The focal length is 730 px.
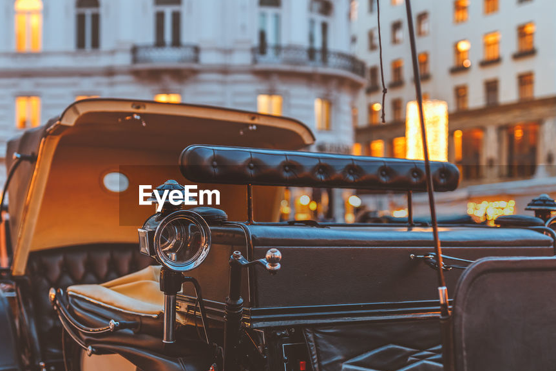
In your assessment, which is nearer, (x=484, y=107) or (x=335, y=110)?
(x=335, y=110)

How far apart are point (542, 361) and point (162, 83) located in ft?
89.1

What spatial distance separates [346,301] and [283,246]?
38 centimetres

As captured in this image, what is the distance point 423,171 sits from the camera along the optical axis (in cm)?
386

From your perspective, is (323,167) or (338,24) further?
(338,24)

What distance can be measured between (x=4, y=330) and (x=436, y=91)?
39648 mm

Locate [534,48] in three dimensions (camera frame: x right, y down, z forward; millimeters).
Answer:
(12716, -6811, 37062)

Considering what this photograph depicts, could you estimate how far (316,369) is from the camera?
2863 millimetres

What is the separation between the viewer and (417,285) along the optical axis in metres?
3.24

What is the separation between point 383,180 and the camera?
144 inches

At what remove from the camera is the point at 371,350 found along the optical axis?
119 inches

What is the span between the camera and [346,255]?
10.0ft

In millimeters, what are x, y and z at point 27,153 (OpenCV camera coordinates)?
(-1873, -241, 5385)

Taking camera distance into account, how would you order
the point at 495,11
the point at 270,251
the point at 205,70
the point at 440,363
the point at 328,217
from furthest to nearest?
the point at 495,11 → the point at 205,70 → the point at 328,217 → the point at 440,363 → the point at 270,251

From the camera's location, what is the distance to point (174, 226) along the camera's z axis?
2.87m

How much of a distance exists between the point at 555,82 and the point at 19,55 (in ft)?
80.9

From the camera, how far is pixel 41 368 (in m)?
4.80

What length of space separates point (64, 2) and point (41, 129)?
25.5 m

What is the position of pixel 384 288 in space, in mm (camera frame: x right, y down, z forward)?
(452, 437, 3137)

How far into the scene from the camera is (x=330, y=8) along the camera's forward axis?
30914 millimetres

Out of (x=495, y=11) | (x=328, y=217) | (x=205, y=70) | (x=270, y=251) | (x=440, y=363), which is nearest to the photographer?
(x=270, y=251)

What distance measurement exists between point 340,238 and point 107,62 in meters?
26.9

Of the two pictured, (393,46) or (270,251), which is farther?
(393,46)
